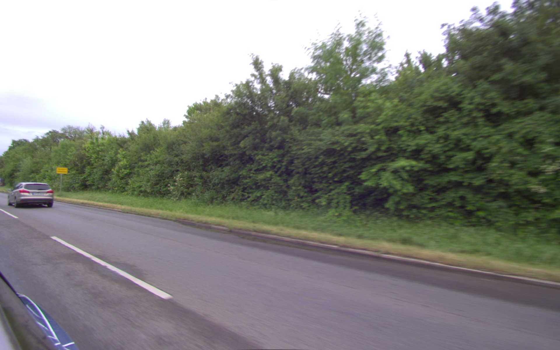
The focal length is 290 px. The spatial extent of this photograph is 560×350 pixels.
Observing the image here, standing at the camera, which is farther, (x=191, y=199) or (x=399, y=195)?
(x=191, y=199)

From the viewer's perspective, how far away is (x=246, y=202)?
53.9 ft

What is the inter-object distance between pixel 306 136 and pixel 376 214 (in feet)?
17.8

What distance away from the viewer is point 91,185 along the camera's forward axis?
99.7 feet

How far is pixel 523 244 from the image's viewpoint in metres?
6.87

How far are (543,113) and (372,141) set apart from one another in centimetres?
459

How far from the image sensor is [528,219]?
25.5ft

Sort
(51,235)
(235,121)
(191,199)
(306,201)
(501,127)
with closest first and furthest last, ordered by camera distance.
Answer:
(51,235), (501,127), (306,201), (235,121), (191,199)

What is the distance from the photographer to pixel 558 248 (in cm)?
616

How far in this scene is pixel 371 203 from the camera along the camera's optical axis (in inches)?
436

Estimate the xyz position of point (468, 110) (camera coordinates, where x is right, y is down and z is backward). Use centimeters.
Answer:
(578, -184, -871)

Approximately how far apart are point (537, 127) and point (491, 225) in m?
2.78

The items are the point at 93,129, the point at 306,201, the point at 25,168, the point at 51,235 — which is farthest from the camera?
the point at 25,168

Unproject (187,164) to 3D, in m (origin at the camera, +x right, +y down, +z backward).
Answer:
(-6.12, -0.66, -20.25)

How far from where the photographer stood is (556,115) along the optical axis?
7.81m

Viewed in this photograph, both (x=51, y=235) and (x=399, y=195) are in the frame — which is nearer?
(x=51, y=235)

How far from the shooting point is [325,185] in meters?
11.9

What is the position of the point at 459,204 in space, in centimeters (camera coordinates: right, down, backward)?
(583, 94, -923)

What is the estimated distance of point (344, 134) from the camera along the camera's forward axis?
11024mm

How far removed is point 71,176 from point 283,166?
3108 centimetres

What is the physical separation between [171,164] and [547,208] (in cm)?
1943

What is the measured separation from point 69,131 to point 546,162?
80.9m

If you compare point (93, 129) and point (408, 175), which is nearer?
point (408, 175)
